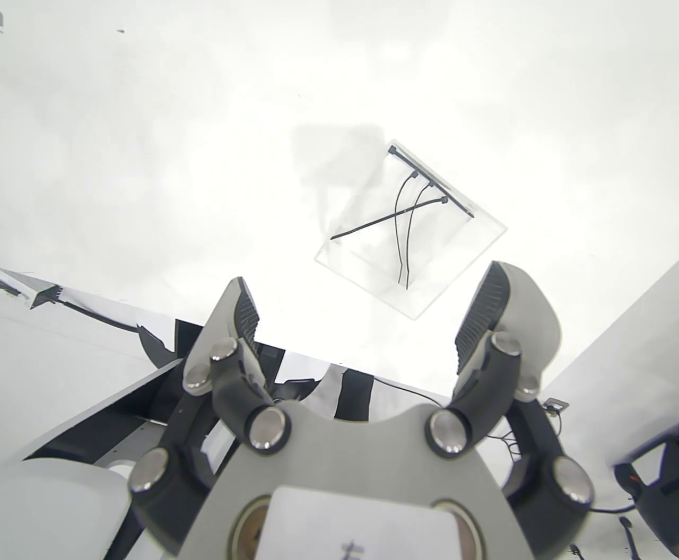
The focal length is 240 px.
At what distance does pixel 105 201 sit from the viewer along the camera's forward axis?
0.655ft

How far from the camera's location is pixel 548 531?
0.05 metres

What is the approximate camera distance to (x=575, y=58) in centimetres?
14.5

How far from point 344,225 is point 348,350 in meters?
0.14

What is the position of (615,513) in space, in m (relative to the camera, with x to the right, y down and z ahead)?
(1.728, 1.702, 1.565)

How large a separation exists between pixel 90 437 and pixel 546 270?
0.72 meters

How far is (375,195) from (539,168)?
121mm

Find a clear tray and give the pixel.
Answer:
(451, 249)

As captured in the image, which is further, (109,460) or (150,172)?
(109,460)

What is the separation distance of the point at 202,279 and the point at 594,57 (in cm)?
34.0

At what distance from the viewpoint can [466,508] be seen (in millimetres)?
47

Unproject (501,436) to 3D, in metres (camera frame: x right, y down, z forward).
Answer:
(0.790, 0.976, 1.318)

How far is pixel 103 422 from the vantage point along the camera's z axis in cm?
42.3

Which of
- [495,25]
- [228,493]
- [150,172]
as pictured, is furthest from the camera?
[150,172]

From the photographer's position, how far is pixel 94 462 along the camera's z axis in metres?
0.42

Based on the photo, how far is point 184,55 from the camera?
15.5 cm

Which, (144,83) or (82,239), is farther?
(82,239)

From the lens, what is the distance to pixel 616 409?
47.14 inches
